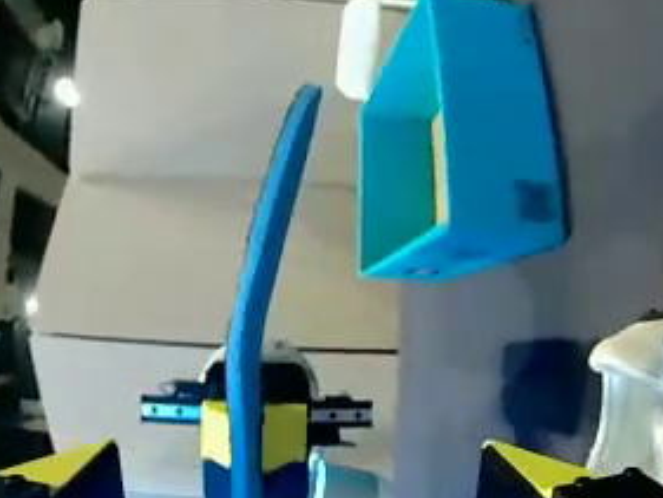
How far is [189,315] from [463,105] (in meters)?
1.44

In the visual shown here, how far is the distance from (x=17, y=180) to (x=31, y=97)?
95.8cm

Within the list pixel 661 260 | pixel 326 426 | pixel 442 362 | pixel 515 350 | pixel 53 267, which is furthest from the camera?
pixel 53 267

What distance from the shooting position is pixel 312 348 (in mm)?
1738

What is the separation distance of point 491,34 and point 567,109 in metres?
0.12

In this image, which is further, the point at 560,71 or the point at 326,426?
the point at 560,71

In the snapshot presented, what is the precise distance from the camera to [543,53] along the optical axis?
52.1cm

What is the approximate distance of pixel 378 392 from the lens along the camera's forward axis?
1806 millimetres

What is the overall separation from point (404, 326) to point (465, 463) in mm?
379

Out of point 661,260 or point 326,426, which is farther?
point 661,260

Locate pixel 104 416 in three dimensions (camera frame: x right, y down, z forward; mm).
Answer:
(-876, 649, 1712)

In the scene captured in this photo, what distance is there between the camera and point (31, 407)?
517.9cm

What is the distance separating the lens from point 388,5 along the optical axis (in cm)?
185.1

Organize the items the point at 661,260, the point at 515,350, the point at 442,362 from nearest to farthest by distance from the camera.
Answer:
the point at 661,260 < the point at 515,350 < the point at 442,362

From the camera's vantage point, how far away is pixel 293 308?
1794 mm

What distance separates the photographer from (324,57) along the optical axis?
77.80 inches

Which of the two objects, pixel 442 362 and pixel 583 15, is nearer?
pixel 583 15

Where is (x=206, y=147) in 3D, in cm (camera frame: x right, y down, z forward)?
(-51.2, -42.3, 198.2)

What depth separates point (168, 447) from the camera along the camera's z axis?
179.6 cm

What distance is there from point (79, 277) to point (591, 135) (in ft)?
5.76

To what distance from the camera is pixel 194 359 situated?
5.519 ft

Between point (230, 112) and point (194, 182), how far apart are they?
32.7cm

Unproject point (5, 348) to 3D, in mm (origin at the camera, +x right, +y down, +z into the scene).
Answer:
(-3945, 1180, 5025)
